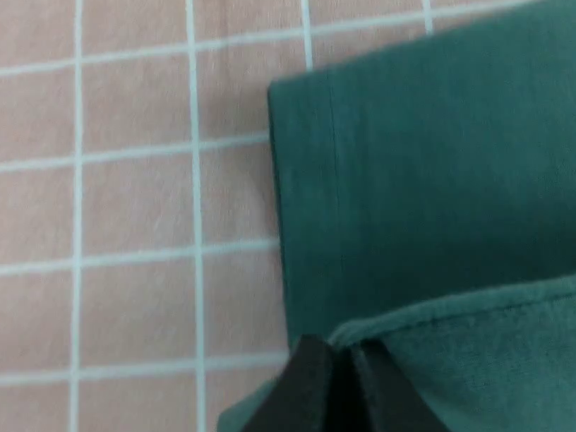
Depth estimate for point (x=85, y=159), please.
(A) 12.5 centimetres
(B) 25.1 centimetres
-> (B)
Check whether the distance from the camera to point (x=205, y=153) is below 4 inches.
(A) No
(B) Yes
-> (A)
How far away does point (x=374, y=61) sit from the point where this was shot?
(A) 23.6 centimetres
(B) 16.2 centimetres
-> (A)
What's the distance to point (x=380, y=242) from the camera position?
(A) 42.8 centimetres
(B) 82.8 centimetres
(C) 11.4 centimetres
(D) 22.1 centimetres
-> (D)
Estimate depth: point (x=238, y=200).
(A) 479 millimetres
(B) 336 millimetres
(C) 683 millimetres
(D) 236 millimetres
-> (D)
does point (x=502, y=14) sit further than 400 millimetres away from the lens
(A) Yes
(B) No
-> (B)
